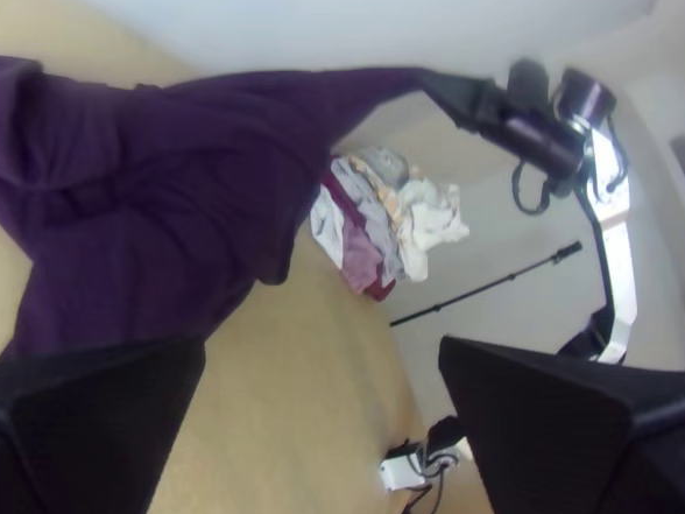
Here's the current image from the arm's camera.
the surface at (509, 55) depth (from camera) = 987 millimetres.
lens-to-surface at (658, 277) distance = 1677 millimetres.
the surface at (186, 46) vs the surface at (350, 476) farther = The surface at (186, 46).
